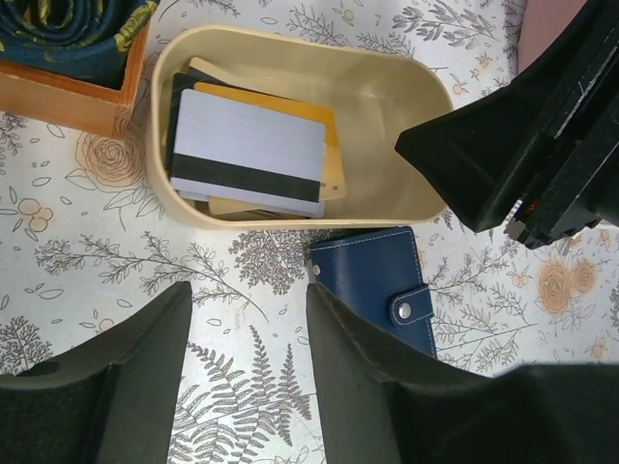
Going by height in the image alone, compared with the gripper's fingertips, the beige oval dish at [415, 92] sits higher.
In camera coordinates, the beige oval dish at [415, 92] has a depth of 0.267 metres.
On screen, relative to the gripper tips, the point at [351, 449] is lower.
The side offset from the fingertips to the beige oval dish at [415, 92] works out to 0.105 metres to the right.
